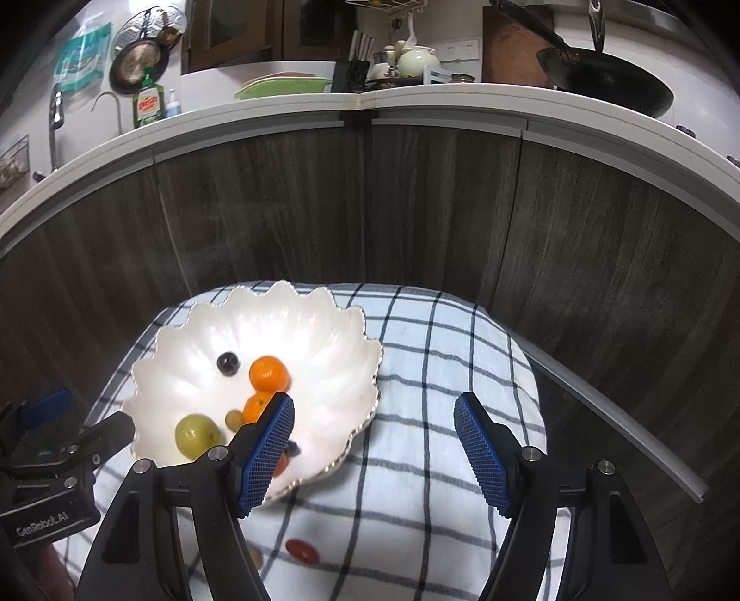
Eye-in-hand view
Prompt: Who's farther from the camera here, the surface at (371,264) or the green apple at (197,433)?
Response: The surface at (371,264), by depth.

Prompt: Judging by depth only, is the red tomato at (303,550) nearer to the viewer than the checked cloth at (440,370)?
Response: Yes

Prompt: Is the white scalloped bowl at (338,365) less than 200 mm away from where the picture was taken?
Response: No

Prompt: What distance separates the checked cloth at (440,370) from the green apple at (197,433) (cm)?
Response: I'd say 27.0 cm.

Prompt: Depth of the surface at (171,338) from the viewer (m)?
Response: It's roughly 0.296 m from the lens.

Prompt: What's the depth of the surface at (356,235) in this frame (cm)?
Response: Close to 69.6 cm.

